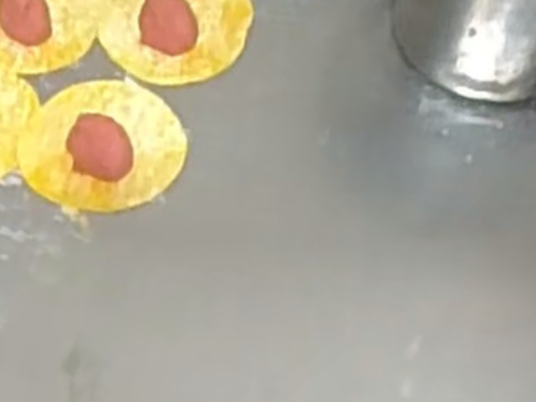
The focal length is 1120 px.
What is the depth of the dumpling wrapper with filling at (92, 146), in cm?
60.9
